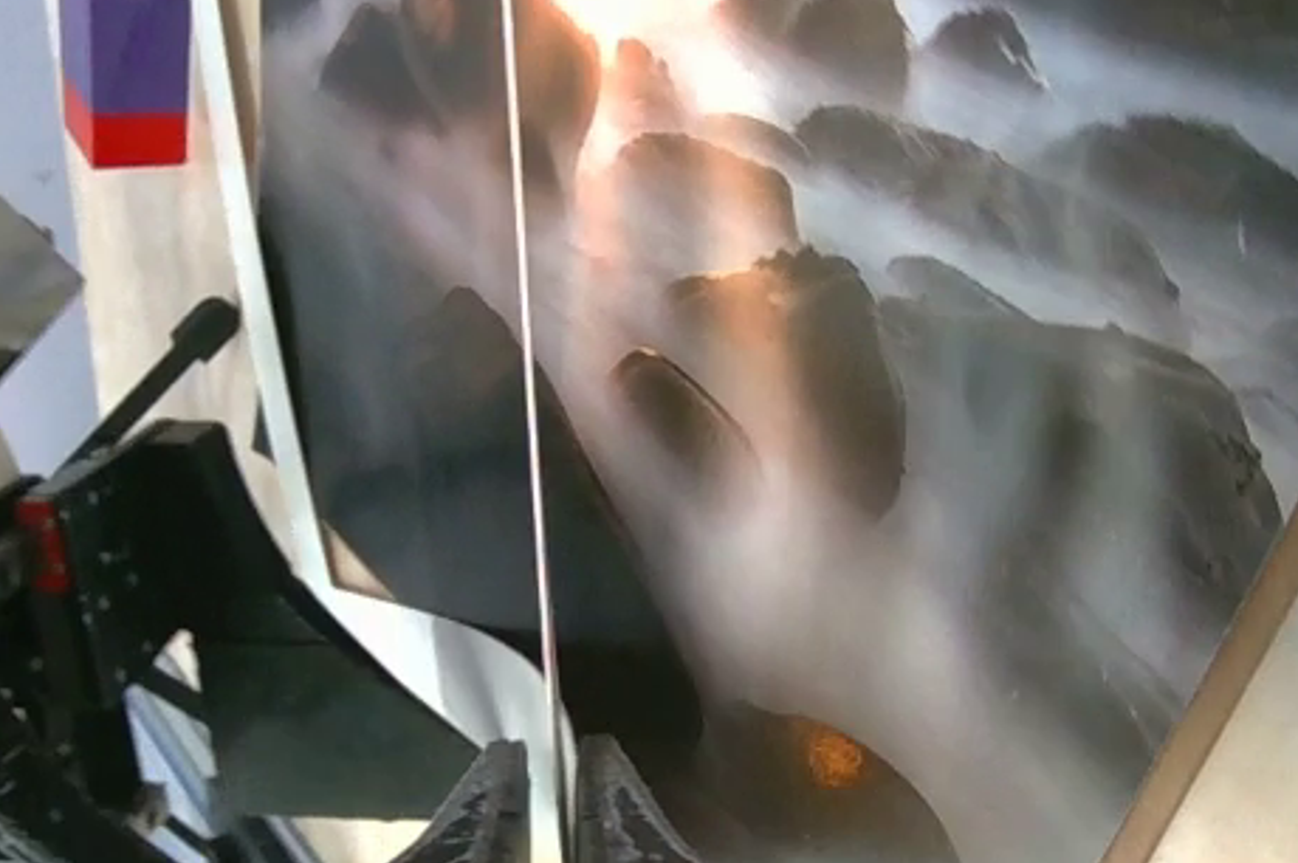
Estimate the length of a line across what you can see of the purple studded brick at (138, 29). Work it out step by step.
Actual size ≈ 4.0 cm
Edges: (60, 29), (187, 29)
Size in the image = 187 − 60 = 127 px
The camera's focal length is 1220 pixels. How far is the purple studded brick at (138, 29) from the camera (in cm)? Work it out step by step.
Distance = focal length × actual size / size in the image = 1220 × 4.0 / 127 = 38.4 cm
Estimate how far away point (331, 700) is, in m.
0.299
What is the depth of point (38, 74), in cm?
57.8
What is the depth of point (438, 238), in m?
0.280
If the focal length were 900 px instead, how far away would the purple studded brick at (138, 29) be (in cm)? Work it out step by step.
Distance = focal length × actual size / size in the image = 900 × 4.0 / 127 = 28.3 cm
